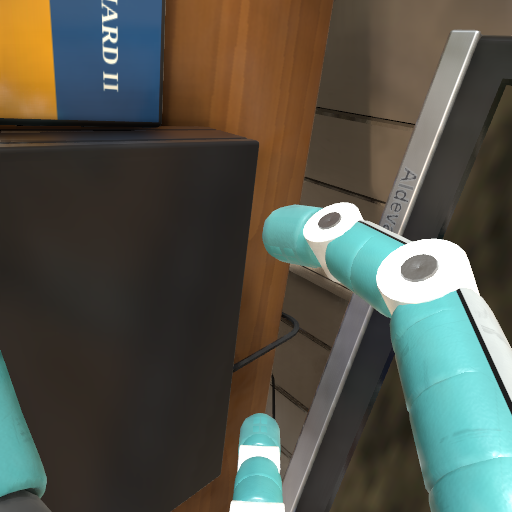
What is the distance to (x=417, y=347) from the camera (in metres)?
0.07

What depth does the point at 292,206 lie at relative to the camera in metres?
0.13

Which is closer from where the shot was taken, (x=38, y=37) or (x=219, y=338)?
(x=38, y=37)

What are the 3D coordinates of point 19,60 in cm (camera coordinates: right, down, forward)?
(-8.4, -6.9, 14.4)

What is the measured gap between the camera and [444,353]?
64 millimetres

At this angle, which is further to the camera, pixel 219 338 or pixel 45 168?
pixel 219 338

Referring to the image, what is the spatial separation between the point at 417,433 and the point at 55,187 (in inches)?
5.22

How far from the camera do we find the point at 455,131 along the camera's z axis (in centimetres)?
17.0

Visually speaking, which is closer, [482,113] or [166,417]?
[482,113]

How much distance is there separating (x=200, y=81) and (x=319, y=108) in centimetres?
29.7

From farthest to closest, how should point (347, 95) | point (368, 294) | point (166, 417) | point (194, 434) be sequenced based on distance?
point (347, 95)
point (194, 434)
point (166, 417)
point (368, 294)

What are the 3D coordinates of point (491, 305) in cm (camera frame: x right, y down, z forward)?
(9.2, 1.9, 15.9)

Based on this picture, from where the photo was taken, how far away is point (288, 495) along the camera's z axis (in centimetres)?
22.2

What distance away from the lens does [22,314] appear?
14.9 centimetres

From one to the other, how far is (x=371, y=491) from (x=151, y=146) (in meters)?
0.18

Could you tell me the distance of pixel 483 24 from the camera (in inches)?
11.18

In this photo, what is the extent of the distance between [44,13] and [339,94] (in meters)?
0.35

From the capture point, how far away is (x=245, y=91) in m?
0.24

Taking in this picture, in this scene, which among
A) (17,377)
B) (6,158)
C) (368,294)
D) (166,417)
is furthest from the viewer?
(166,417)

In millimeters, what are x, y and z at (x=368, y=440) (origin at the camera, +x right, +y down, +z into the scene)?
(53, 87, 192)

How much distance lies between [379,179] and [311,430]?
380 millimetres

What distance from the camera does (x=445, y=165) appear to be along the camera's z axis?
17.2 cm

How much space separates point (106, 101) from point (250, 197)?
0.262 ft
